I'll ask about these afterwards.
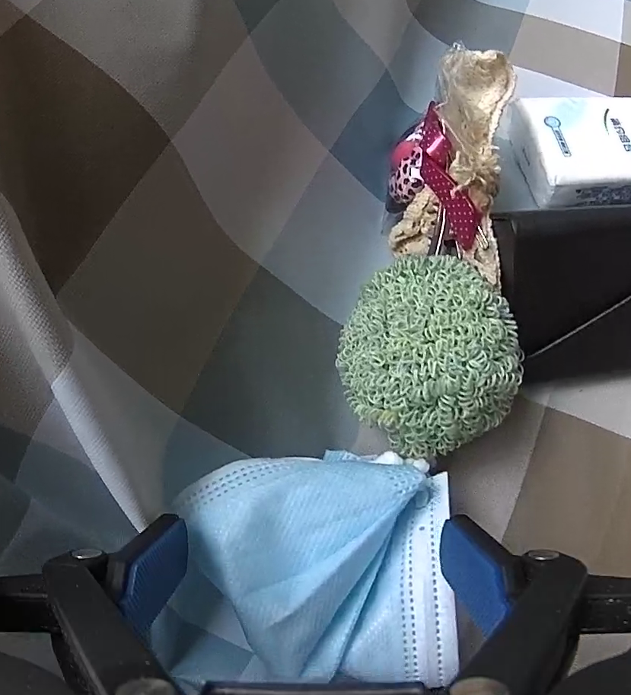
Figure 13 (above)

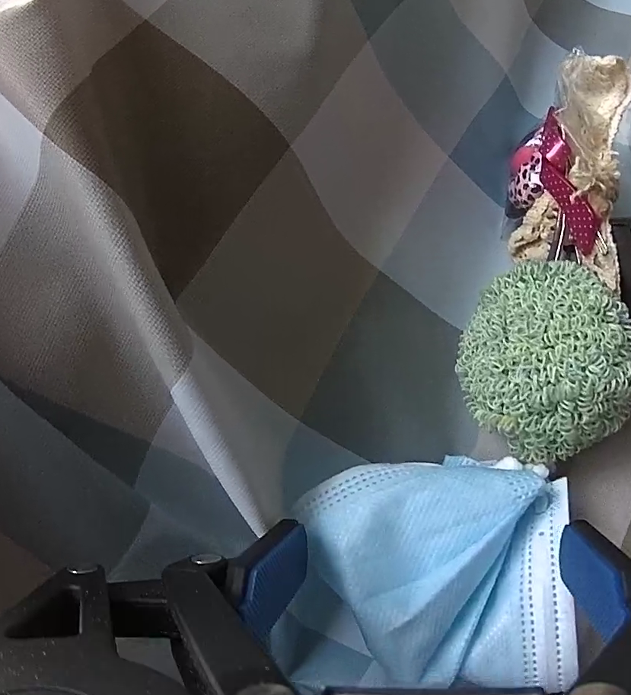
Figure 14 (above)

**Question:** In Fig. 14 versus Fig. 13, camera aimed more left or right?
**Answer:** left

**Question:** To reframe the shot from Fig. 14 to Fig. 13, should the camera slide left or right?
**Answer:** right

